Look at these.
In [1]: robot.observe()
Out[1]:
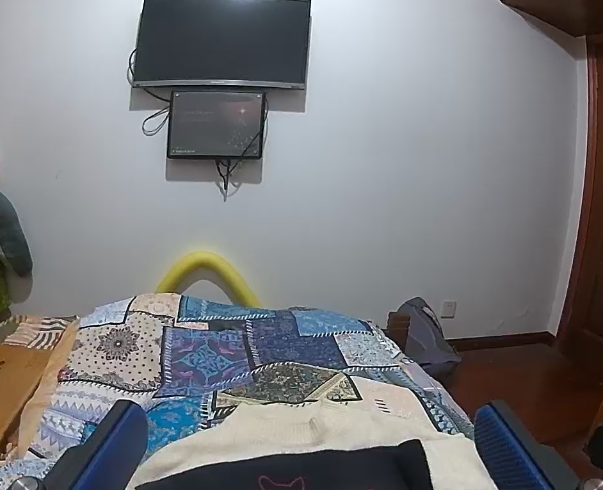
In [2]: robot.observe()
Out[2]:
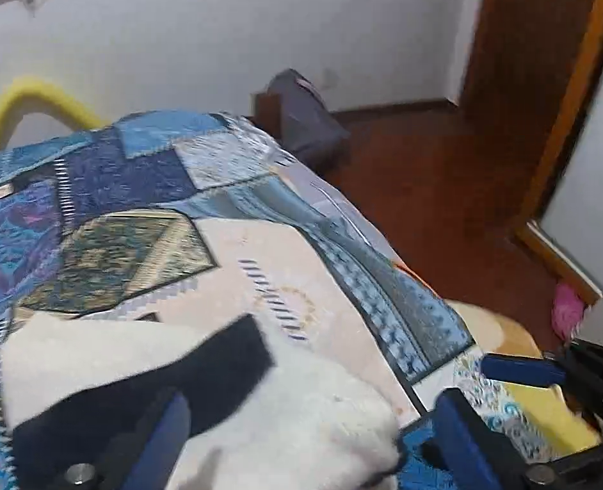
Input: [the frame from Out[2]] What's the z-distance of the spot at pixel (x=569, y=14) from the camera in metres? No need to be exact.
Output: approx. 1.3 m
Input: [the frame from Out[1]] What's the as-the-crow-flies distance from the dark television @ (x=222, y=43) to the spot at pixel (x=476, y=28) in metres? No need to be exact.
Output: approx. 1.3 m
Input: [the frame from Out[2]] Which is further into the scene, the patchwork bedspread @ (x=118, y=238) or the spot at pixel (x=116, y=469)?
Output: the patchwork bedspread @ (x=118, y=238)
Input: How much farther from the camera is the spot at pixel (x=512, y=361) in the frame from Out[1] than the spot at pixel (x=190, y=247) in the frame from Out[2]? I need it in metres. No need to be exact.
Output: 1.6 m
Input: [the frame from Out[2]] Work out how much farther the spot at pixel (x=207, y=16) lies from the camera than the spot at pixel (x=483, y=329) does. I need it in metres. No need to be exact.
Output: approx. 0.9 m
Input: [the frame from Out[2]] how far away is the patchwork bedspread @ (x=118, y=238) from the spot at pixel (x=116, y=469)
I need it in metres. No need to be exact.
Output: approx. 0.4 m
